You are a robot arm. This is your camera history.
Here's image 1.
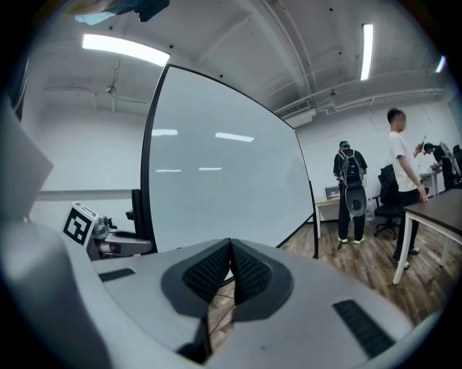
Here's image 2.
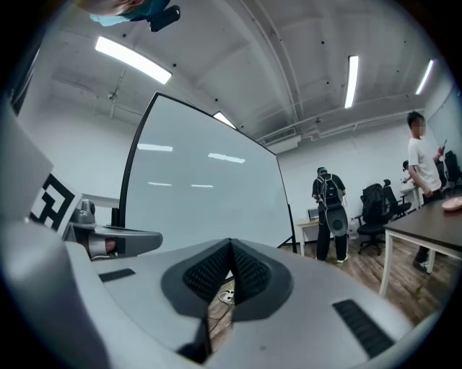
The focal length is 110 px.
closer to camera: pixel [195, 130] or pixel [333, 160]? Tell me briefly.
Pixel [195, 130], by the look of it.
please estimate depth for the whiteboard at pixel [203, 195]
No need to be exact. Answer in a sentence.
Its depth is about 42 centimetres.
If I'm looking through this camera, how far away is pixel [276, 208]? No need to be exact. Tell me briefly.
83 centimetres, roughly.
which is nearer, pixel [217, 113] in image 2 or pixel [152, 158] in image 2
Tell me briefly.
Pixel [152, 158] in image 2, I think.
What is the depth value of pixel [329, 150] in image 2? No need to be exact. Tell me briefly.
About 253 centimetres.
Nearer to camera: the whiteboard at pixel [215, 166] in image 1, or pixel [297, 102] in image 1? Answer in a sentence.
Pretty sure it's the whiteboard at pixel [215, 166] in image 1.
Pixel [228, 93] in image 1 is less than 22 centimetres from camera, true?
no
